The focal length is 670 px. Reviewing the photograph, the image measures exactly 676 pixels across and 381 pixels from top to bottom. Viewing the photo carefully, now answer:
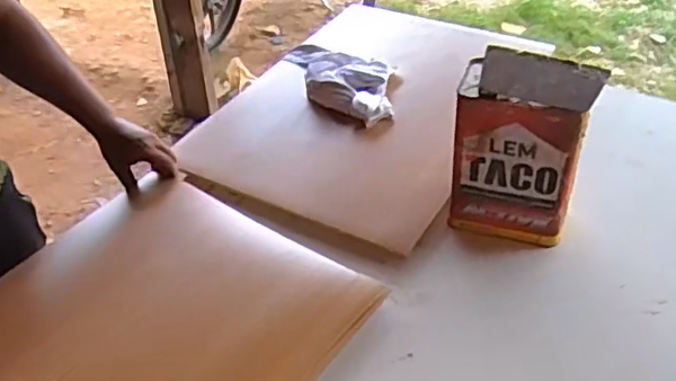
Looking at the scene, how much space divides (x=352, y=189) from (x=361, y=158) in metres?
0.097

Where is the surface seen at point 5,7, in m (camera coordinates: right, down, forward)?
(-0.529, -0.291, 1.070)

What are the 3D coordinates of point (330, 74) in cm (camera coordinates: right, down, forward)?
(-1.5, -23.2, 135.5)

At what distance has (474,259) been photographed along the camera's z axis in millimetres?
1007

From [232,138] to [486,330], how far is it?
678 mm

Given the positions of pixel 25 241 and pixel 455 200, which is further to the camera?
pixel 25 241

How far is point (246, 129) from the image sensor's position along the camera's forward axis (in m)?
1.365

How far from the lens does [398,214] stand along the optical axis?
1078 mm

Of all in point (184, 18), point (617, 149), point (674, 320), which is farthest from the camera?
point (184, 18)

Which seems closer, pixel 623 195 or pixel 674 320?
pixel 674 320

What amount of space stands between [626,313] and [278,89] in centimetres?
80.8

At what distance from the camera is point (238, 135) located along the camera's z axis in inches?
53.33

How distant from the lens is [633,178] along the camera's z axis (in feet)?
3.721

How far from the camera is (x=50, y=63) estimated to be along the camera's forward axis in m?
1.117

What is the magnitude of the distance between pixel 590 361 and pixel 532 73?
38.6 cm

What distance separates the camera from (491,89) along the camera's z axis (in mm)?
905

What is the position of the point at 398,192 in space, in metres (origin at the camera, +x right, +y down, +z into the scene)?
(0.100, 0.003, 1.121)

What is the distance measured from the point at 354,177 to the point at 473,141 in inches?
11.97

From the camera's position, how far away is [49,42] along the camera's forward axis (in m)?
1.120

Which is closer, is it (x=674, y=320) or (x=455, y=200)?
(x=674, y=320)

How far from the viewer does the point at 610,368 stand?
859 millimetres

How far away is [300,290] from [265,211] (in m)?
0.237

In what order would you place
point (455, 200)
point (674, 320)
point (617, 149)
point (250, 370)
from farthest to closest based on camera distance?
point (617, 149), point (455, 200), point (674, 320), point (250, 370)
